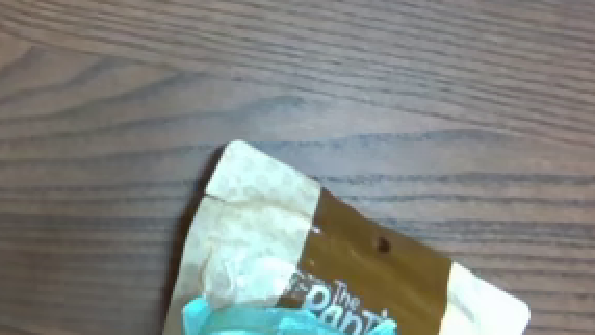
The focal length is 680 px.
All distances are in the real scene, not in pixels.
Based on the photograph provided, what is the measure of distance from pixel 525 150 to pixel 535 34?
2.04 inches

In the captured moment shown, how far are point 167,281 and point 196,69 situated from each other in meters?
0.094

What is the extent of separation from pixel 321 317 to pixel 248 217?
0.047 metres

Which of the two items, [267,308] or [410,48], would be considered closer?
[267,308]

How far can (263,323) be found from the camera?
9.90 inches

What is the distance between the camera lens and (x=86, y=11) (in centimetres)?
29.3

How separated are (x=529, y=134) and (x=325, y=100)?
0.301 feet

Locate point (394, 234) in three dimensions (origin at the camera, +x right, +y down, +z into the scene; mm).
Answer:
(40, 29, 302)

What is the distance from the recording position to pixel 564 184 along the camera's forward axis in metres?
0.326

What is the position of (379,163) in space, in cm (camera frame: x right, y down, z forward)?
(3.5, -0.1, 31.1)

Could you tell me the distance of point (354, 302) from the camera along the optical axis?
267mm

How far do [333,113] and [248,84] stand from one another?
40mm

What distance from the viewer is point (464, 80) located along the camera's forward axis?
0.321 m

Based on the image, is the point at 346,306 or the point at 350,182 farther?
the point at 350,182

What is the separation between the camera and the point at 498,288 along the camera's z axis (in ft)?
1.032

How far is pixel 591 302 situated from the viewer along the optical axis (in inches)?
12.72

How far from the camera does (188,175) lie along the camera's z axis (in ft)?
0.966

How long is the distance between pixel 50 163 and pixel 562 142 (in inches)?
8.90

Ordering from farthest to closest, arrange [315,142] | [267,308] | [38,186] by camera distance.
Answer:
[315,142]
[38,186]
[267,308]

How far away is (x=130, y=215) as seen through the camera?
28.8 centimetres

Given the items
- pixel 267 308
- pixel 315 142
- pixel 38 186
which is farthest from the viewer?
pixel 315 142

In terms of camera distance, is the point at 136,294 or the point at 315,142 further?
the point at 315,142

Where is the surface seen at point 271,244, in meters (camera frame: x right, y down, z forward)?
(-0.011, 0.030, 0.263)
